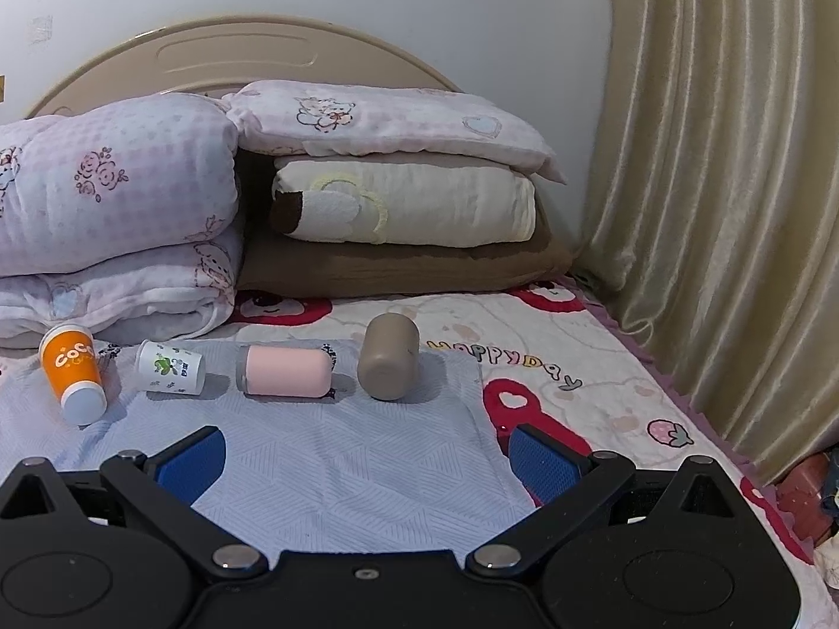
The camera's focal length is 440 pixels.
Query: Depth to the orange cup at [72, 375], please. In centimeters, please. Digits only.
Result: 45.3
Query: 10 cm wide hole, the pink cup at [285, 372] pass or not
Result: yes
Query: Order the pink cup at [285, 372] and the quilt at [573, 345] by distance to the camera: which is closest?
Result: pink cup
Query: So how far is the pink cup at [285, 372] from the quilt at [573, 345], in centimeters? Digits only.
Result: 51.3
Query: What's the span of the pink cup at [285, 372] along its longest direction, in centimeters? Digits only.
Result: 11.7
